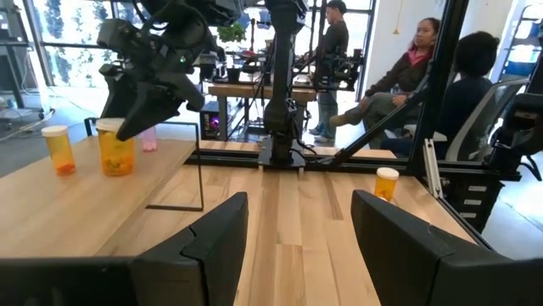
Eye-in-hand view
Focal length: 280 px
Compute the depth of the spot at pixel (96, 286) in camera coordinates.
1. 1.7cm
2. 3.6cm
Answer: 2.
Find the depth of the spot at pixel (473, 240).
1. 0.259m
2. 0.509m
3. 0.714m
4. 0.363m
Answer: 2.
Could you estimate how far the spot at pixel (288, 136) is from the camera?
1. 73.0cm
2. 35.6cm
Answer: 1.
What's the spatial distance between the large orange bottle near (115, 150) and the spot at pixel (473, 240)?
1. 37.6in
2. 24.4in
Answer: 2.
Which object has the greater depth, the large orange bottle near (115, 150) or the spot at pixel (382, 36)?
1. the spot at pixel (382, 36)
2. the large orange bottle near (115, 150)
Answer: 1.
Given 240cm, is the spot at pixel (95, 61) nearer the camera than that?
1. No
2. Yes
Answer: 1.
